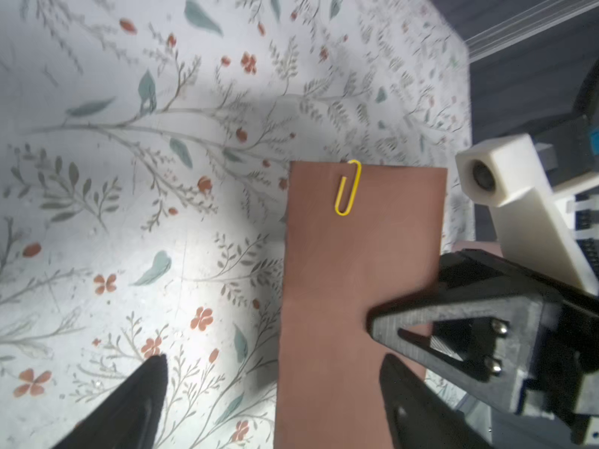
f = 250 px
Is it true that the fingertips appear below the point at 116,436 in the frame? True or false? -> false
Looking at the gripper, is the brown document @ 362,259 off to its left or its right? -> right
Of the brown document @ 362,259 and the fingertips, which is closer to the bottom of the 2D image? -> the fingertips
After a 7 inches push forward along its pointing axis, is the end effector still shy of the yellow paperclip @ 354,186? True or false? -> false
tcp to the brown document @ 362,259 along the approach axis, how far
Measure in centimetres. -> 6.2
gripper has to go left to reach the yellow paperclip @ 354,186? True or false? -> false
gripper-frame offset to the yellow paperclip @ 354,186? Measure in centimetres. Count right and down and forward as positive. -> (4.7, -4.2, 7.4)
